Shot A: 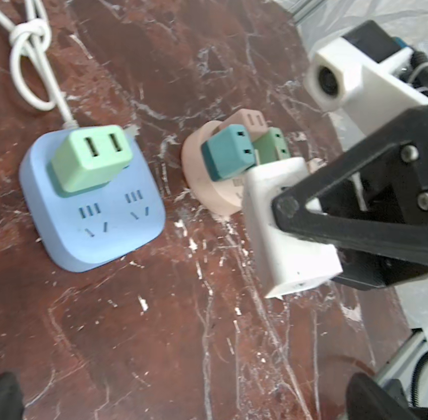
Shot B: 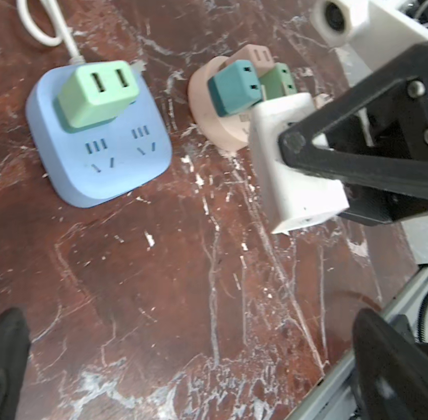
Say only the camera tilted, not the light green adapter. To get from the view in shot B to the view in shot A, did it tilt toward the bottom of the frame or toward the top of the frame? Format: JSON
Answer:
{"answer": "toward the top of the frame"}
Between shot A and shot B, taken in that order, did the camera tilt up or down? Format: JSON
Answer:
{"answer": "down"}
